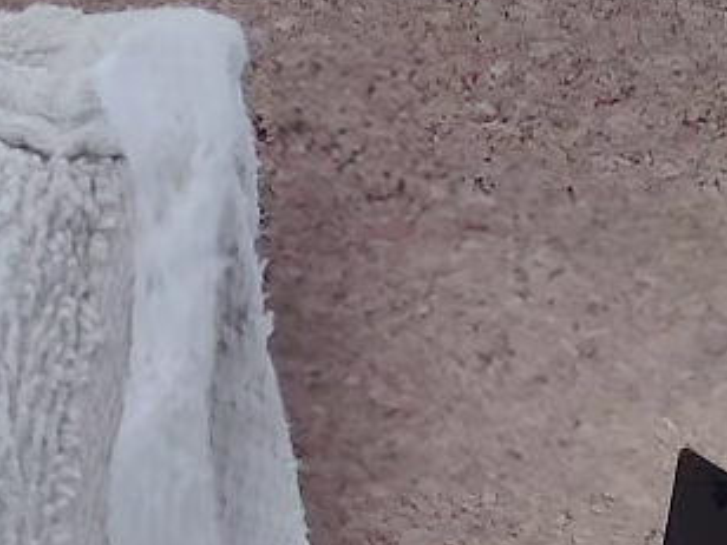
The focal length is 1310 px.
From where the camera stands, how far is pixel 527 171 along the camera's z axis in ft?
0.48

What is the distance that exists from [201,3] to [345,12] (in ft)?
0.06

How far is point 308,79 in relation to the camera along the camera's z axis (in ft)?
0.49

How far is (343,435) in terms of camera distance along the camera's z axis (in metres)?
0.14

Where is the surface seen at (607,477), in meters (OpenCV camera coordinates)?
(0.027, 0.022, 0.140)

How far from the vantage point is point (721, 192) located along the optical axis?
0.14m

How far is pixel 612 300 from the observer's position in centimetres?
14.3

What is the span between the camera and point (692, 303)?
0.14 meters

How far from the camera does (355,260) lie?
0.476 feet

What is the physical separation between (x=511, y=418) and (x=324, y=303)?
2.4 centimetres

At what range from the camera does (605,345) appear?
14.2cm

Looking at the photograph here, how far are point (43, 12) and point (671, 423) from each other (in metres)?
0.09

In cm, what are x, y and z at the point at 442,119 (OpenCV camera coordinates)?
(0.9, -1.7, 14.7)

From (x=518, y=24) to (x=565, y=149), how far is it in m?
0.02

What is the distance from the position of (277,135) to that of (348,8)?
0.057 ft

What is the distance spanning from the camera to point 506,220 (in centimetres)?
14.5

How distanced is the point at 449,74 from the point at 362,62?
1.0cm

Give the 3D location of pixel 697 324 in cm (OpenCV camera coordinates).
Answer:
(3.8, 0.6, 14.2)
